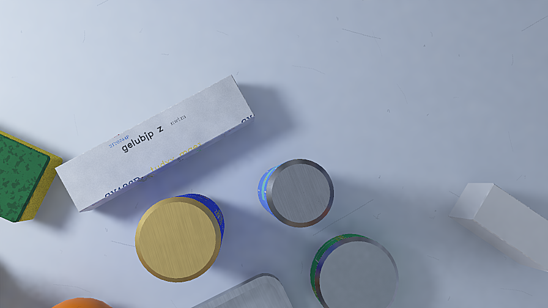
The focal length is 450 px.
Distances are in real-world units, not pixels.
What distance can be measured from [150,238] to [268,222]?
15.7 centimetres

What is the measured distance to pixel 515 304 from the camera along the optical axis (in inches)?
19.44

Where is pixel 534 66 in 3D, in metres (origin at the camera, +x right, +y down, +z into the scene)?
(0.295, -0.099, 0.514)

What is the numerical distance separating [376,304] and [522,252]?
152mm

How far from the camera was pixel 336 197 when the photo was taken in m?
0.485

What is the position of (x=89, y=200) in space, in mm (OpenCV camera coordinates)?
(-173, 43, 426)

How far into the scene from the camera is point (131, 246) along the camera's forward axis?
18.22 inches

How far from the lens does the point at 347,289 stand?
1.456 ft

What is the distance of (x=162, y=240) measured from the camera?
0.347 metres

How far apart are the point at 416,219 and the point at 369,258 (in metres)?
0.080

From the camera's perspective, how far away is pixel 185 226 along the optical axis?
34.9 cm

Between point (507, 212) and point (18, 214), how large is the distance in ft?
1.532

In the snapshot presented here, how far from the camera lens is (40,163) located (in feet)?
1.391

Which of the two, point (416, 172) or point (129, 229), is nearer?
point (129, 229)

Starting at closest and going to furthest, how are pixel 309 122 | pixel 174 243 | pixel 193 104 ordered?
pixel 174 243 → pixel 193 104 → pixel 309 122

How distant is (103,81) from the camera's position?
47.1cm

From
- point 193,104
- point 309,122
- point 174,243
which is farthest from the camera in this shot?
point 309,122

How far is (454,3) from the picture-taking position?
511mm

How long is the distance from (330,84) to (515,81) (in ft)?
0.695

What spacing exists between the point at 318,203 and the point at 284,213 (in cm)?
2.7

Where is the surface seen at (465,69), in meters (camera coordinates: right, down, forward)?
(0.213, -0.094, 0.507)

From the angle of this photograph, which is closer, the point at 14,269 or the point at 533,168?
the point at 14,269

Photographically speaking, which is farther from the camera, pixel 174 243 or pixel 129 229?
pixel 129 229
